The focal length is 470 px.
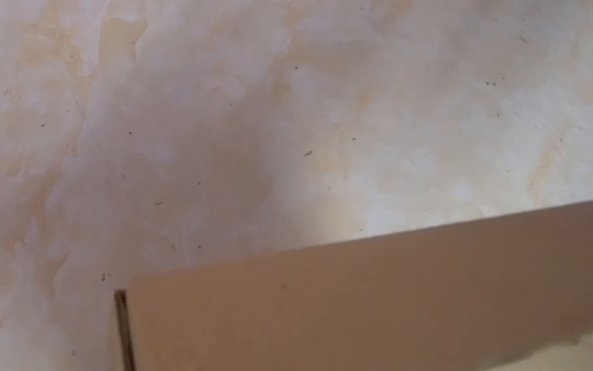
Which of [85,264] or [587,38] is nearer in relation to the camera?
[85,264]

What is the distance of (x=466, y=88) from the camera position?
0.38 m

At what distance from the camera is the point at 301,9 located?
13.87 inches

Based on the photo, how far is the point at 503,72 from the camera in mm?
401

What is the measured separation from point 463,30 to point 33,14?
0.31 m

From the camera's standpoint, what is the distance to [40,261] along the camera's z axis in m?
0.23

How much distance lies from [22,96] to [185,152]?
105 millimetres

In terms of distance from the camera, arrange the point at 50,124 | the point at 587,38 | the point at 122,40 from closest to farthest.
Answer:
the point at 50,124 < the point at 122,40 < the point at 587,38

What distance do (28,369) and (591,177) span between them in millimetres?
390

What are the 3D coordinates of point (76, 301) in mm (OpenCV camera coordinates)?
(-119, 59, 234)

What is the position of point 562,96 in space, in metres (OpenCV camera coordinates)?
(0.180, -0.058, 0.414)

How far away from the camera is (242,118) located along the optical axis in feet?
1.01

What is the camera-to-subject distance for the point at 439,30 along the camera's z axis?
1.285 feet

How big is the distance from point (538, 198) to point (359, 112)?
13.2 centimetres

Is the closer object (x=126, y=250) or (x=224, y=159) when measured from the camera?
(x=126, y=250)

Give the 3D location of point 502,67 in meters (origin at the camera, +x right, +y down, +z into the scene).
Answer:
(0.138, -0.078, 0.402)

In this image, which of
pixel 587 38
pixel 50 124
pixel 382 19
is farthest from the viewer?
pixel 587 38

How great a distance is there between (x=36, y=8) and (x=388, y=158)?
248 millimetres

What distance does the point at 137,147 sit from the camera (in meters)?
0.28

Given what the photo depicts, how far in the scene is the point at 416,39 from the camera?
0.38 meters

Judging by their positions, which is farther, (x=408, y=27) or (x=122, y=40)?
(x=408, y=27)

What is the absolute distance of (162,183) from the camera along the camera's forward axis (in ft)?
0.90

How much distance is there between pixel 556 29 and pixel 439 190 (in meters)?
0.17
